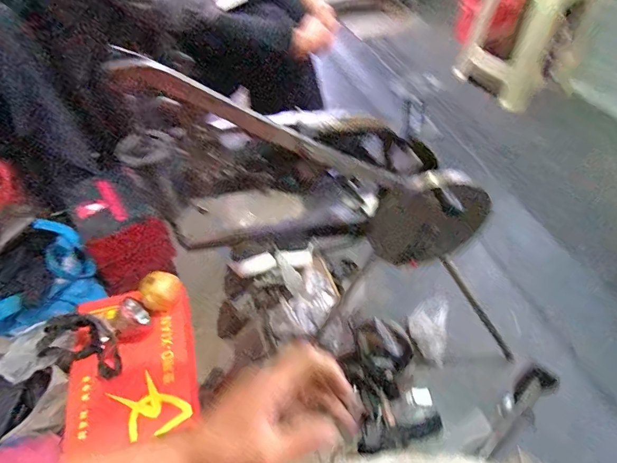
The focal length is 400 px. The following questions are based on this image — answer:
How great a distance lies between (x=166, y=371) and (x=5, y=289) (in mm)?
337

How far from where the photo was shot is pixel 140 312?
768mm

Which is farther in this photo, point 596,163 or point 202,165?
point 596,163

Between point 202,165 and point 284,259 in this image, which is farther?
point 284,259

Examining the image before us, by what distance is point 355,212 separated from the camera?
23.63 inches

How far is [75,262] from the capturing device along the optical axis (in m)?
0.79

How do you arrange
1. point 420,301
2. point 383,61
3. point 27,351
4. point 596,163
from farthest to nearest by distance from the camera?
point 383,61 > point 596,163 > point 420,301 > point 27,351

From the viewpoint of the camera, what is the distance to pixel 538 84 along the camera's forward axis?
53.58 inches

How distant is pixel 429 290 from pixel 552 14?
103.3 centimetres

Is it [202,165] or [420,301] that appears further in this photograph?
[420,301]

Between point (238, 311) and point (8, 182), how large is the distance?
62.2 cm

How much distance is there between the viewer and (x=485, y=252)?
1.30 meters

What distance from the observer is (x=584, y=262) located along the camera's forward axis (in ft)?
3.70

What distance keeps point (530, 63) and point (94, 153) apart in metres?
1.37

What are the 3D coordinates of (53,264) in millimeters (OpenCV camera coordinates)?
(-487, 63, 773)

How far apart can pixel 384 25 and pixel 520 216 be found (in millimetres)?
1081

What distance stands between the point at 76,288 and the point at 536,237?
126.3 centimetres

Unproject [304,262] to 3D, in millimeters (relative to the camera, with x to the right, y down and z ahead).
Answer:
(-10, 70, 914)

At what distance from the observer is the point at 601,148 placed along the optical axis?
4.017 feet

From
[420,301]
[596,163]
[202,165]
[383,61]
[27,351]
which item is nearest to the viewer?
[202,165]

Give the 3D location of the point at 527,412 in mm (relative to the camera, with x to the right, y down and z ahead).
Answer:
(391, 323, 723)

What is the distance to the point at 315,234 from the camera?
621mm

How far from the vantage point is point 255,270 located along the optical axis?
85.0cm
